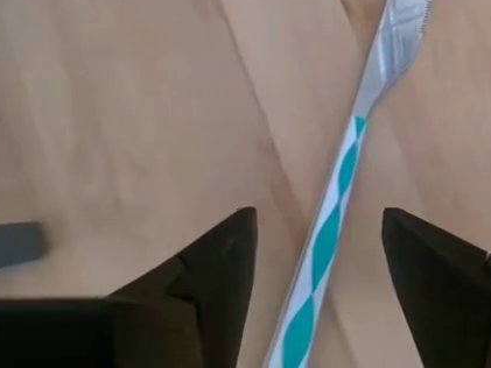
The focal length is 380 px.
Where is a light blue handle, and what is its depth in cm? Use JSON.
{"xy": [299, 319], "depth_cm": 14.9}
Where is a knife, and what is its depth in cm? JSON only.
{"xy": [399, 32], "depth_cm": 16.1}
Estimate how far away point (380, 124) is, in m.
0.16
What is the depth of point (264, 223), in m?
0.16
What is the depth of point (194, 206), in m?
0.16
